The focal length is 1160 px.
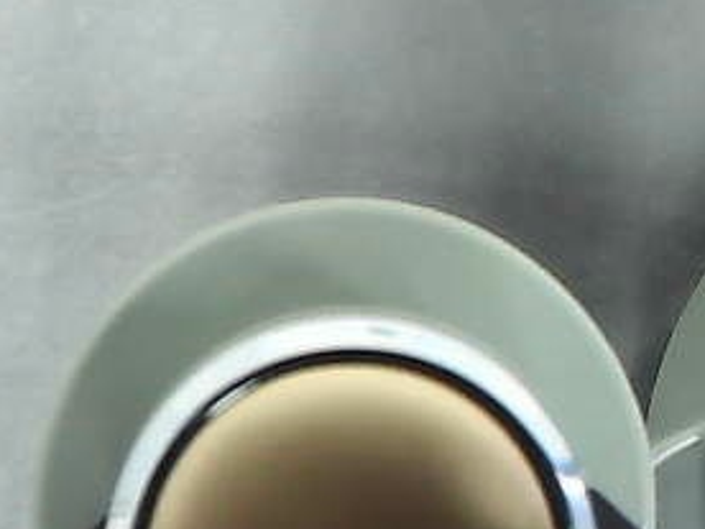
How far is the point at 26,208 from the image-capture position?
412mm

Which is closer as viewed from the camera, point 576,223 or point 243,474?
point 243,474

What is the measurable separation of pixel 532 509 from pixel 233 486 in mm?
27

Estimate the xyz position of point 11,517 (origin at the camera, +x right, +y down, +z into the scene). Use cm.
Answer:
(-11.5, 8.5, 39.6)

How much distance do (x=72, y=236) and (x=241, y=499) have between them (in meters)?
0.321

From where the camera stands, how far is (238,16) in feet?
1.373

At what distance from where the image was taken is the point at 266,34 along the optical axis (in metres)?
0.417

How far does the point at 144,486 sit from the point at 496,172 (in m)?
0.314

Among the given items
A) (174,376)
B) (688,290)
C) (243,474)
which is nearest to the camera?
(243,474)

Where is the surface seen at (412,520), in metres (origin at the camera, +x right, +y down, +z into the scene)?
(0.005, 0.023, 0.102)

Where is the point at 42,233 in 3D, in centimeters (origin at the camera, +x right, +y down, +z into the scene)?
(-10.9, -1.1, 41.0)

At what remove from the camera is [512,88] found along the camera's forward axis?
1.344ft

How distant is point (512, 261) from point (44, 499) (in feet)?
0.192

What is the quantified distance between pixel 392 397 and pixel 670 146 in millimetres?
324

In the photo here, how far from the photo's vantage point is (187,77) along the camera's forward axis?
1.366 feet

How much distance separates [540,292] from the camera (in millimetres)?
133

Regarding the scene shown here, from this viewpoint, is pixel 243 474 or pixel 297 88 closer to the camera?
pixel 243 474

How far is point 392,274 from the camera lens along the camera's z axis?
126mm

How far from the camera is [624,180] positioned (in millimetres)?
403

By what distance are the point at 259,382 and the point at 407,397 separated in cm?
1.3

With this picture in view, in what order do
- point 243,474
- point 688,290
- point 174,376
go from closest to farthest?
point 243,474 < point 174,376 < point 688,290

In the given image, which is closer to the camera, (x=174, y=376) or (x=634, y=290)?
(x=174, y=376)

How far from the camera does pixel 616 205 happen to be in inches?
15.82
